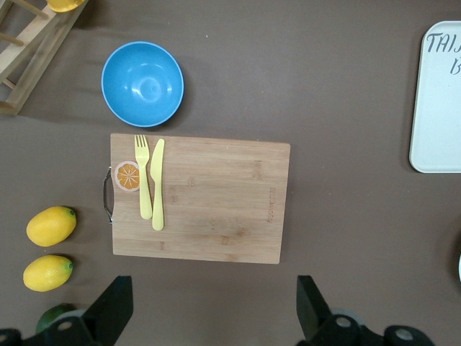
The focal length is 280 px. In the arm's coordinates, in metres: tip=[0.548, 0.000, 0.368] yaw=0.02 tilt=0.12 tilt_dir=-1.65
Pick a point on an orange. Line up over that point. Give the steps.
Orange: at (127, 169)
Where the gripper would land: (229, 169)
Gap right in the image: about -0.188 m
Gap up in the image: about 0.005 m
Image right, in the arm's axes = (cos(yaw), sin(yaw)) = (cos(0.02), sin(0.02)) = (1.000, 0.020)
Image up, in the arm's axes = (-sin(yaw), cos(yaw)) = (-0.020, 1.000)
Move = gap right * image right + gap up * image up = -0.188 * (1.000, 0.020) + 0.005 * (-0.020, 1.000) = (-0.188, 0.001) m
Target = tip + move = (0.548, 0.000) + (-0.188, 0.001) = (0.360, 0.001) m
Distance to move = sqrt((-0.188)^2 + 0.001^2) = 0.188 m
Already lined up (within 0.02 m)? 0.188 >= 0.02, so no
